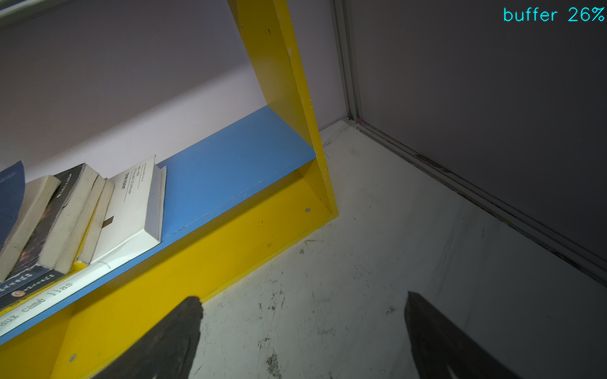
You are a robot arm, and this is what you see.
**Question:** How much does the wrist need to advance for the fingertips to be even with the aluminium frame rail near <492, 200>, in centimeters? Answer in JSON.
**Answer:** {"estimate_cm": 21.3}

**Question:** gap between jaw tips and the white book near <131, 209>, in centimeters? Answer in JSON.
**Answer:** {"estimate_cm": 26.7}

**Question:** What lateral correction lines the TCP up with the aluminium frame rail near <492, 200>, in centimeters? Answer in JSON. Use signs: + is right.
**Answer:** {"right_cm": 29.5}

